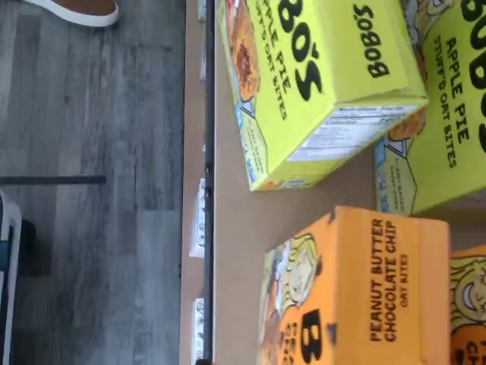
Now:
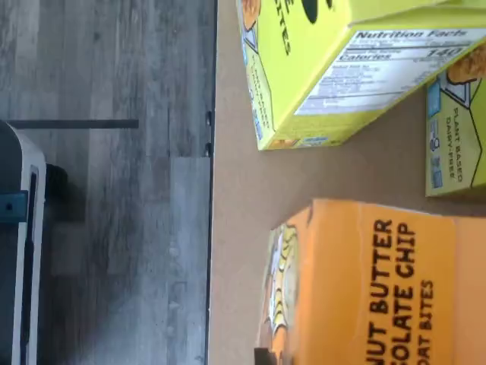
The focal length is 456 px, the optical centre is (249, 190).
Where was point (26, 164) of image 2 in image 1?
[6, 216]
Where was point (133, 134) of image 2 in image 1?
[100, 190]
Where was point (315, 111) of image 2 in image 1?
[302, 158]
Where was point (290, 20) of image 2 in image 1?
[287, 97]
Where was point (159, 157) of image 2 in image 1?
[126, 210]
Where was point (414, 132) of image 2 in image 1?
[367, 177]
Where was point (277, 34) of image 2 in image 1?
[275, 106]
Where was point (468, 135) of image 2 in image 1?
[407, 177]
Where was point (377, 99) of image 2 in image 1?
[344, 151]
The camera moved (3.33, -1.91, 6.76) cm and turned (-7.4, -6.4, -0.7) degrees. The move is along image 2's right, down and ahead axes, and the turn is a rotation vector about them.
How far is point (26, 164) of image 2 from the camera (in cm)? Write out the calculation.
In image 1: (6, 216)
Lens distortion: small
With the camera's turn undone = (6, 216) rotated by (7.4, 6.4, 0.7) degrees = (68, 155)
Shift in x = 68 - 26 = 42 px
Pixels from centre = 68 - 249 = -181 px
Depth = (focal length × move right - pixels from centre × move ahead) / shift = (456 × 3.33 - (-181) × 6.76) / 42 = (1518.48 - (-1223.56)) / 42 = 2742.04 / 42 = 65.3 cm
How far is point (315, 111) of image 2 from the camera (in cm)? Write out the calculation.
In image 1: (302, 158)
Lens distortion: small
With the camera's turn undone = (302, 158) rotated by (7.4, 6.4, 0.7) degrees = (357, 98)
Shift in x = 357 - 315 = 42 px
Pixels from centre = 357 - 249 = 108 px
Depth = (focal length × move right - pixels from centre × move ahead) / shift = (456 × 3.33 - 108 × 6.76) / 42 = (1518.48 - 730.08) / 42 = 788.4 / 42 = 18.8 cm
